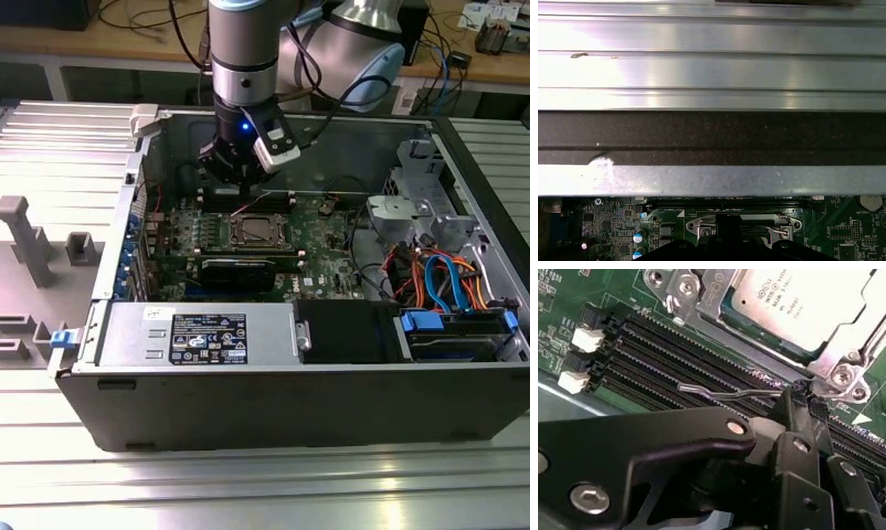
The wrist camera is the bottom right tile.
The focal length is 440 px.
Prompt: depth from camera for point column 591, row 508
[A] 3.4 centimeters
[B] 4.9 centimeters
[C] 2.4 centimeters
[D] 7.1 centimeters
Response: D

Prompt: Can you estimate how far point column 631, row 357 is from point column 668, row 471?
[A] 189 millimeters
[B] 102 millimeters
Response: B

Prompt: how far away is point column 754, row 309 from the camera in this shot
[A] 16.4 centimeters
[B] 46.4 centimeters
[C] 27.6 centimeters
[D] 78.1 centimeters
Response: A

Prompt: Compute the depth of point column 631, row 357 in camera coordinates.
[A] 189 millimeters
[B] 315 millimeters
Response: A

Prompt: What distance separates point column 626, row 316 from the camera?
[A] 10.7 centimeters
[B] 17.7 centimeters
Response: B

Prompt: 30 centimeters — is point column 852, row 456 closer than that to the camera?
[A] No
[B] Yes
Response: B

